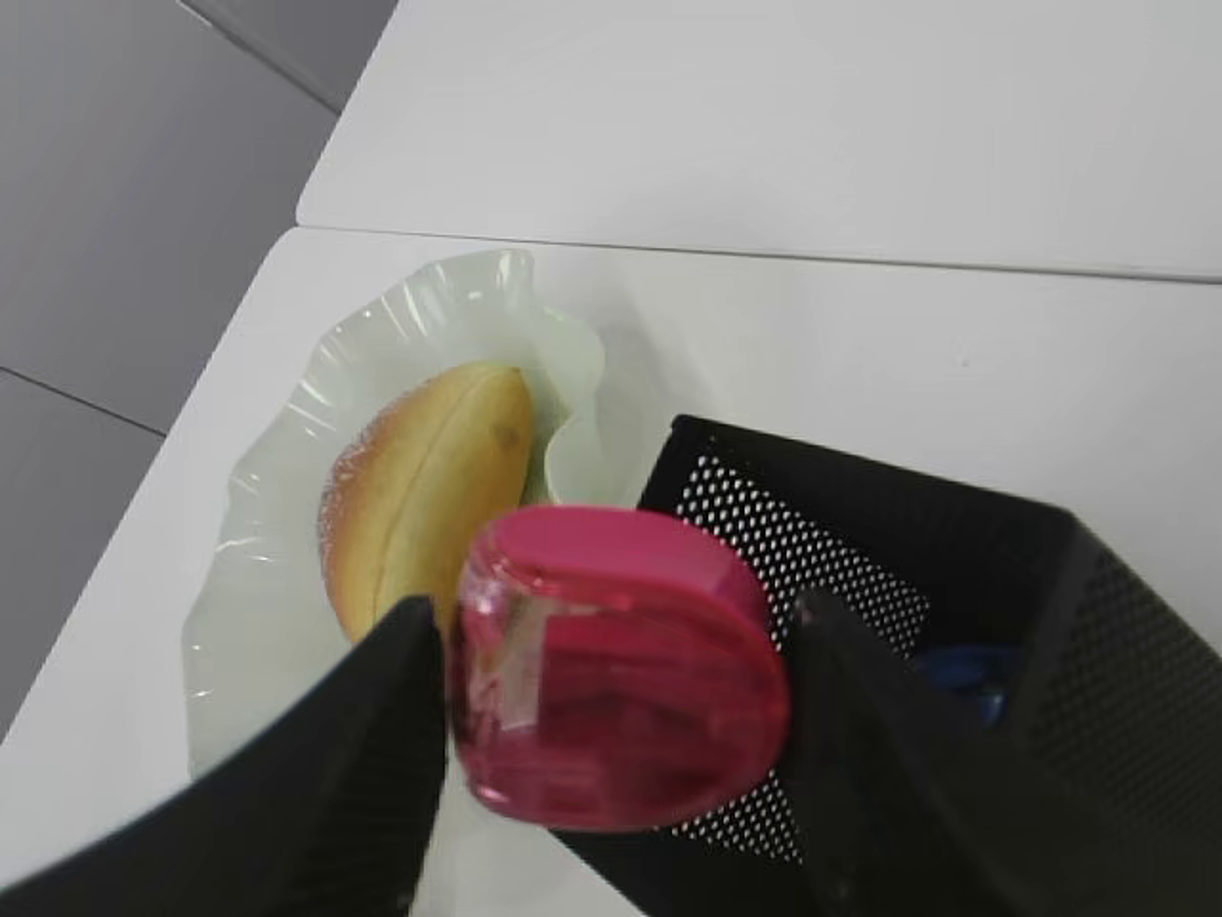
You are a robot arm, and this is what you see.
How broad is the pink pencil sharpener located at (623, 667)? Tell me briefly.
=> It's about 0.04 metres across.
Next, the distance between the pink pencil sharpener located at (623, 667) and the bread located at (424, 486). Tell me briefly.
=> Around 0.23 metres, point to point.
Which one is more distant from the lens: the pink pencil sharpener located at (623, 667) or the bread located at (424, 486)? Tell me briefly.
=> The bread is the farther one.
